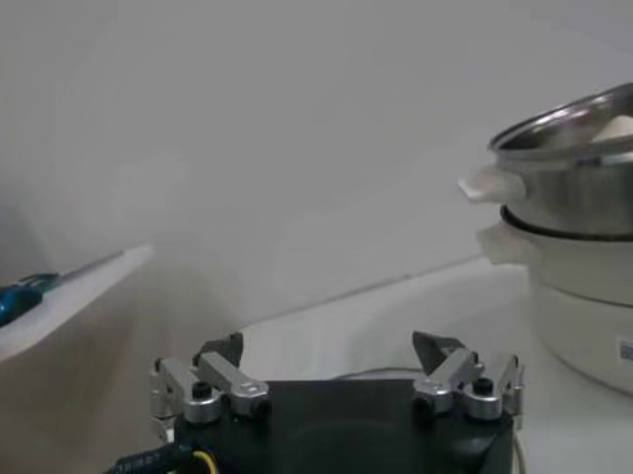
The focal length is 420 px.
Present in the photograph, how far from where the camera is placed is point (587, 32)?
24.37 inches

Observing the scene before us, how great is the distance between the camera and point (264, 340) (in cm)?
68.6

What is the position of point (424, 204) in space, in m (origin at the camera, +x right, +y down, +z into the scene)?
(0.178, -0.054, 0.704)

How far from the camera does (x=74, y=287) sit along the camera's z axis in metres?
0.521

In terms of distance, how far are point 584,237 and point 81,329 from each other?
836 mm

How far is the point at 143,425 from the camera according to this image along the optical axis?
0.853 m

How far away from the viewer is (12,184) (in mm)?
740

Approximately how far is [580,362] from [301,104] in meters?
0.508

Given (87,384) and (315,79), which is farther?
(87,384)

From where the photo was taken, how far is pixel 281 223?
727 millimetres

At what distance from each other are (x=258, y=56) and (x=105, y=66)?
9.96 inches

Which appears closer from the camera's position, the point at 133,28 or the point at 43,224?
the point at 133,28

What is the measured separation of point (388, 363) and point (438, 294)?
6.79 inches

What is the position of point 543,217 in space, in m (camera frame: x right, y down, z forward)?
(0.186, -0.016, 0.350)

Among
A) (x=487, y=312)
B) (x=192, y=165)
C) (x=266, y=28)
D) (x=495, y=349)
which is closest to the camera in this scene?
(x=495, y=349)

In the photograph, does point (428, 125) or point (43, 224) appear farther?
point (43, 224)

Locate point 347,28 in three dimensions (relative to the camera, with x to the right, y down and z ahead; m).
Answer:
(0.046, -0.313, 0.640)

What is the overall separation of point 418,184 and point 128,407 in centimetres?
71.4

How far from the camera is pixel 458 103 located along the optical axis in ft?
2.159

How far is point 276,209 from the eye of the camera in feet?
2.363

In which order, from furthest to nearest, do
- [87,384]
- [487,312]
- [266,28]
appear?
[87,384] > [266,28] > [487,312]

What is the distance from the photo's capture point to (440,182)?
27.26 inches

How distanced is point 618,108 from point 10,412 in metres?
1.176
